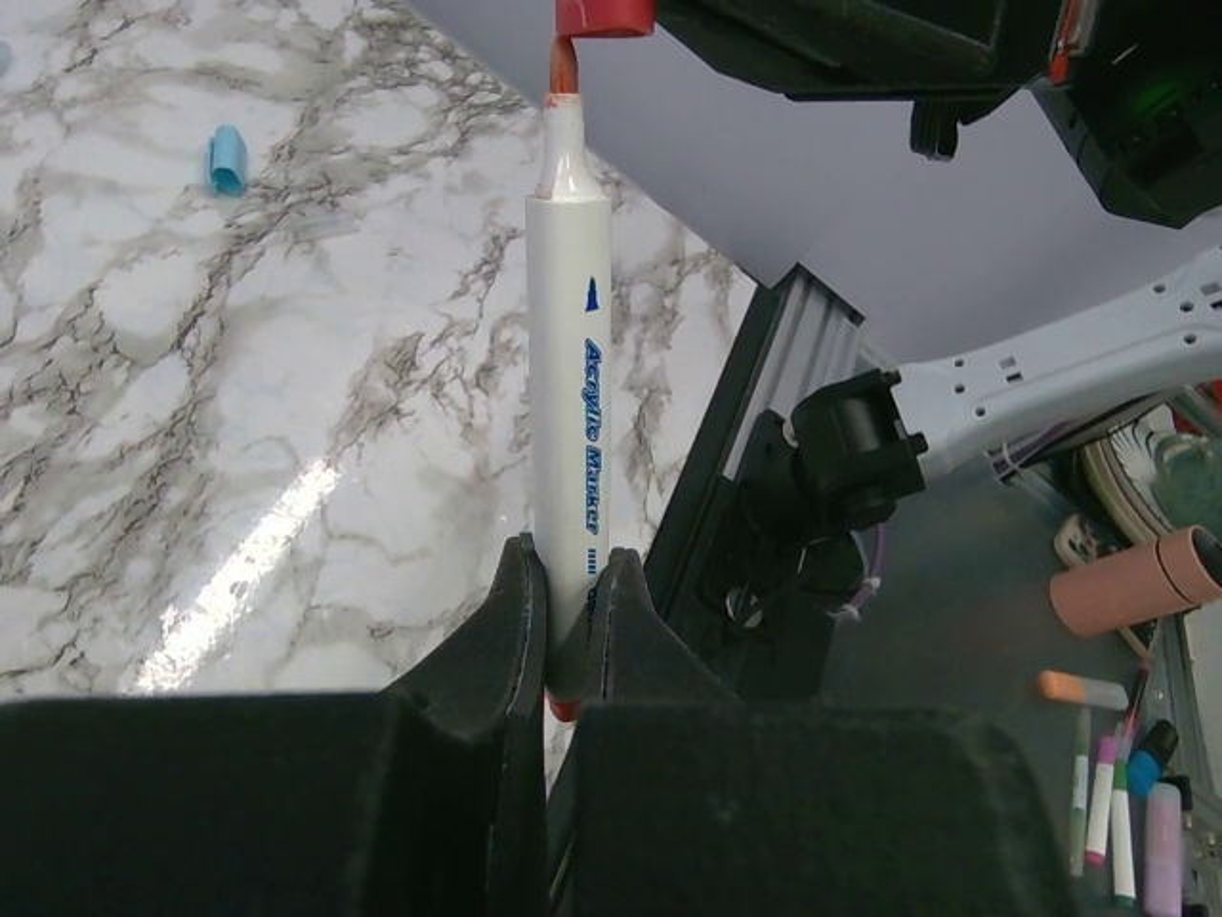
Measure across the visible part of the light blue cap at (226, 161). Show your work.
Physical span ≈ 4.4 cm
Opposite edges: (226, 125), (226, 195)
Span in the image = 195 - 125 = 70 px
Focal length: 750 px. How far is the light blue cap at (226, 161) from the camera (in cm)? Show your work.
Distance = focal length × physical span / span in the image = 750 × 4.4 / 70 = 47.1 cm
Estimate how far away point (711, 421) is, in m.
0.60
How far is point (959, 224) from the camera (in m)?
0.68
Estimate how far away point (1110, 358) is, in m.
0.41
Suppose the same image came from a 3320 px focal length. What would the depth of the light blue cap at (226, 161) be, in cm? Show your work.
Distance = focal length × physical span / span in the image = 3320 × 4.4 / 70 = 208.7 cm
